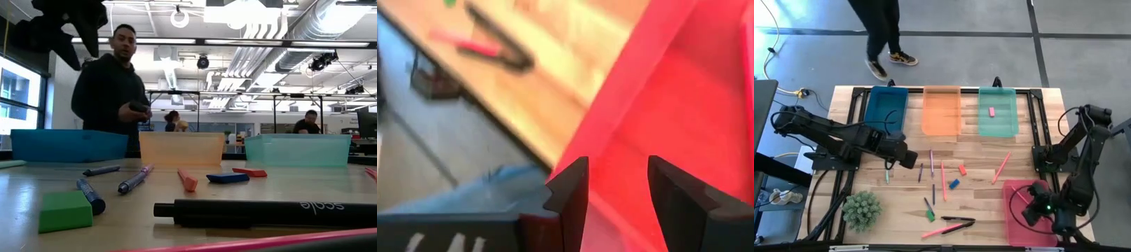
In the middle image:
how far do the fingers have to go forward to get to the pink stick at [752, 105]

About 0.081 metres, forward only.

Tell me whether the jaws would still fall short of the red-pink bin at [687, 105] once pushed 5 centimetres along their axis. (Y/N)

Y

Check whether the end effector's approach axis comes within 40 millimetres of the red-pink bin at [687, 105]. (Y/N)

N

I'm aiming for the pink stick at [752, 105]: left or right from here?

The pink stick at [752, 105]? right.

